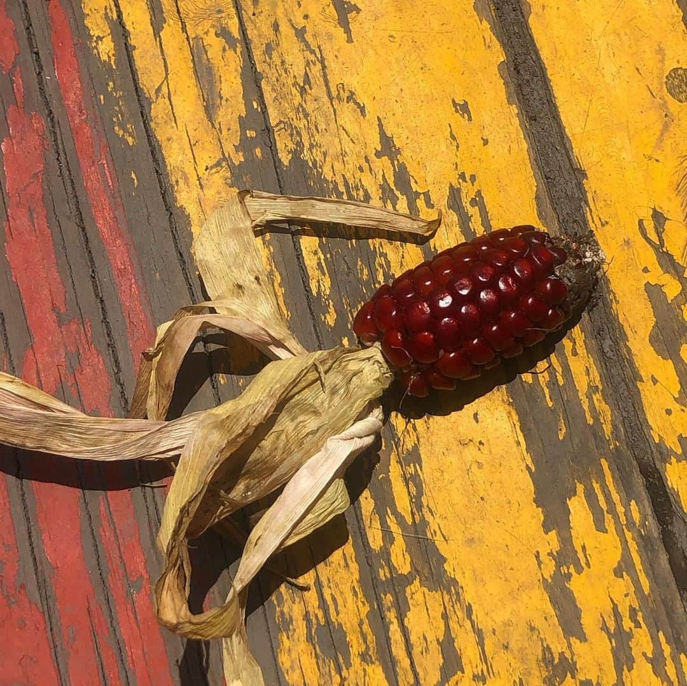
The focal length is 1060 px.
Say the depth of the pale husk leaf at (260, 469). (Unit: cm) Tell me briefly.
The depth is 26.2 centimeters.
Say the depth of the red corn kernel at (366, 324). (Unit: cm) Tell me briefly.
The depth is 27.0 centimeters.
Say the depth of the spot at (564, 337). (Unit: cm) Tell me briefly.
The depth is 28.7 centimeters.
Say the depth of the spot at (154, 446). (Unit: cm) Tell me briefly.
The depth is 26.3 centimeters.
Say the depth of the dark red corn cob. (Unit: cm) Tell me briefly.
The depth is 25.7 centimeters.
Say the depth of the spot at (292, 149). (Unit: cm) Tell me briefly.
The depth is 30.1 centimeters.
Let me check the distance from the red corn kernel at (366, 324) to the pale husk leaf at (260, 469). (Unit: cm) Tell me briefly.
Just about 4.5 centimeters.
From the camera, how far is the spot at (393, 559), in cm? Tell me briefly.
I'd estimate 27.7 centimeters.
